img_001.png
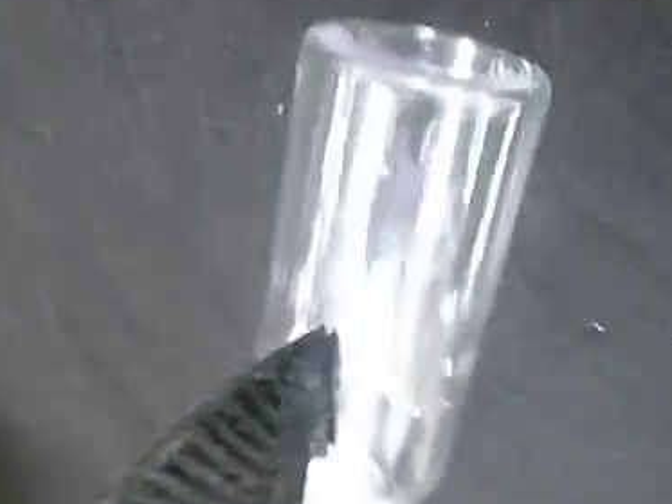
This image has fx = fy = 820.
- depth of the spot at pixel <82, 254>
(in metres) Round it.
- approximately 0.19 m
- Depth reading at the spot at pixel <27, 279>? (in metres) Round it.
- approximately 0.19 m
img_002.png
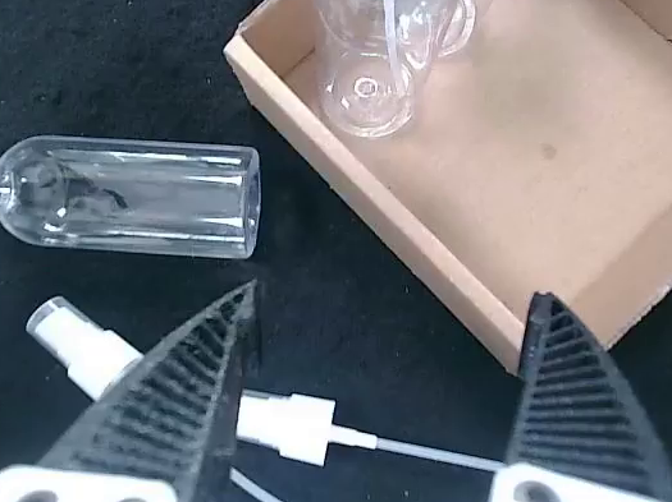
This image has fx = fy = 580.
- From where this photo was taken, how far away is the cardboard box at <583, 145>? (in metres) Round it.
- approximately 0.24 m
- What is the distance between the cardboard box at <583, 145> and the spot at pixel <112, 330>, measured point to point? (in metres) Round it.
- approximately 0.21 m
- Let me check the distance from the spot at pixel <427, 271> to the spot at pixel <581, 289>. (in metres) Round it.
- approximately 0.07 m
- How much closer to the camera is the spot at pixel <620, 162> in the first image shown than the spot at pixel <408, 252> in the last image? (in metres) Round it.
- 0.05 m
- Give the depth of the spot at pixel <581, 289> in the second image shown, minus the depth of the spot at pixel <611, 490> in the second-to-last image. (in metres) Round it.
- 0.05 m
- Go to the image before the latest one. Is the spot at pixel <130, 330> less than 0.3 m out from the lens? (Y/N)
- Y
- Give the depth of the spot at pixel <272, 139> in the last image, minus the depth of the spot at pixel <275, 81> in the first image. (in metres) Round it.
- 0.08 m
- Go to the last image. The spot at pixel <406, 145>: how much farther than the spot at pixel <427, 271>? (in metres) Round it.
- approximately 0.04 m
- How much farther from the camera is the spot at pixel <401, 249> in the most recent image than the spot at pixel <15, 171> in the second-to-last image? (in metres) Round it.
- 0.03 m
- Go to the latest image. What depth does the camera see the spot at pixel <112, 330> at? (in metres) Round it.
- approximately 0.23 m
